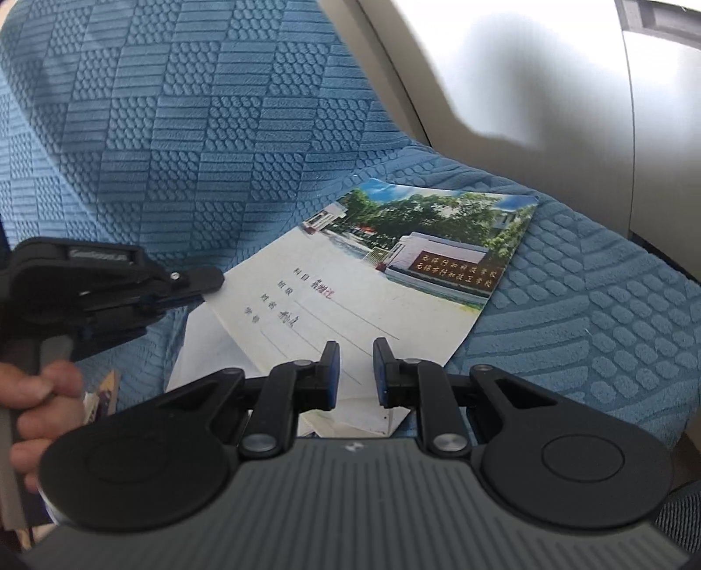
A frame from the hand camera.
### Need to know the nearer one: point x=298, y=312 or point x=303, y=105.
point x=298, y=312

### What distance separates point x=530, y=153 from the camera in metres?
0.337 metres

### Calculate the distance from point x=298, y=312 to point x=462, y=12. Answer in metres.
0.373 metres

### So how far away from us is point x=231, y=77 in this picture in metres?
0.278 metres

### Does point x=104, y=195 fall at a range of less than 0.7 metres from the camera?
yes

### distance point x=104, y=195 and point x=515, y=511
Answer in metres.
0.433 metres

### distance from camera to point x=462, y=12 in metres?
0.270 metres

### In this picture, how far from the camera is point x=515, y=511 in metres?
0.038 metres

